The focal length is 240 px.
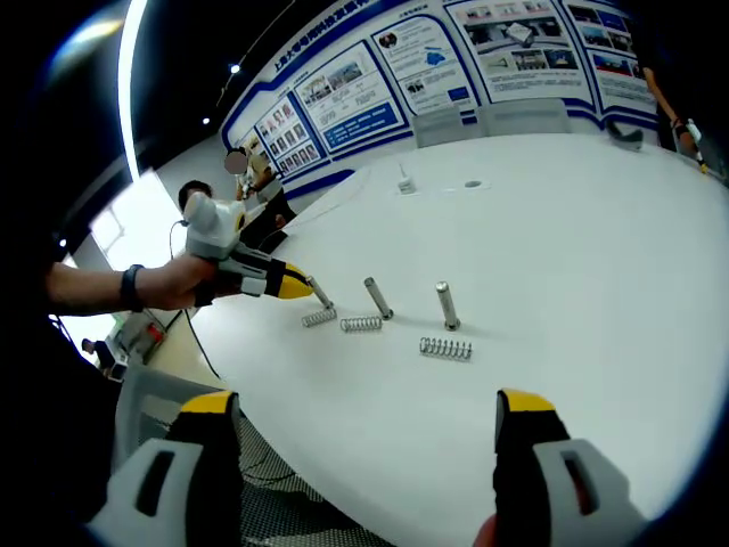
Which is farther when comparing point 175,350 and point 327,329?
point 175,350

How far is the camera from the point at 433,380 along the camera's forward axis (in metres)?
0.202

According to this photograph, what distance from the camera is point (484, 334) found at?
0.212 metres

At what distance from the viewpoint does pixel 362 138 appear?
2.331 metres

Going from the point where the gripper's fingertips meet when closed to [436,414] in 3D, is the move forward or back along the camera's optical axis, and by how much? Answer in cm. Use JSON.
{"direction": "forward", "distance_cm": 4.9}

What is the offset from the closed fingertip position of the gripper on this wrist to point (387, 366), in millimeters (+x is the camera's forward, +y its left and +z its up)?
(109, -16, -25)

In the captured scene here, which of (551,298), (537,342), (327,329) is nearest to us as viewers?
(537,342)

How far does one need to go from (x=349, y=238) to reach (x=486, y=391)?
1.381ft

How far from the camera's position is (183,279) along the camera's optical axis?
0.219 metres

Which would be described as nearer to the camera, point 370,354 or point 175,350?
point 370,354

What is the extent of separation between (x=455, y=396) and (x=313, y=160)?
3.353m

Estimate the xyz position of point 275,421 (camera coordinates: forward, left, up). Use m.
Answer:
(0.230, 0.109, -0.161)

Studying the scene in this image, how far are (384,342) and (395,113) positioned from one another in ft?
7.913

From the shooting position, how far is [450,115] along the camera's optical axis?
1.535 metres

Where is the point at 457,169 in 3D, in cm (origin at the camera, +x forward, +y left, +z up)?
(59.7, -25.3, 32.3)

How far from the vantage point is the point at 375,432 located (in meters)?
0.183

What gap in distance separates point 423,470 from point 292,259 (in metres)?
0.533

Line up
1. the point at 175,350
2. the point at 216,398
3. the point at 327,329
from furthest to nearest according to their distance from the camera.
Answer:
the point at 175,350 > the point at 327,329 > the point at 216,398

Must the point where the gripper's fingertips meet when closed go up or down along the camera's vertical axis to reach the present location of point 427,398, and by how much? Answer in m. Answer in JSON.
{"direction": "down", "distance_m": 0.041}

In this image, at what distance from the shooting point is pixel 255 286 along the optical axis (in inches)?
10.61

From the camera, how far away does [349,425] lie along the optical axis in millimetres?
198

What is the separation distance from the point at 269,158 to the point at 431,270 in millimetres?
3970

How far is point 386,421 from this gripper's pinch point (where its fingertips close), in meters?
0.089

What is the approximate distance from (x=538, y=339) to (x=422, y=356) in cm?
11.8

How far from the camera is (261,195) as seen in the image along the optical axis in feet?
7.303

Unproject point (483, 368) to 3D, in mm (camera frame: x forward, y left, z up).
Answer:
(187, -102, -77)

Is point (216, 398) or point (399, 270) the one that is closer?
point (216, 398)
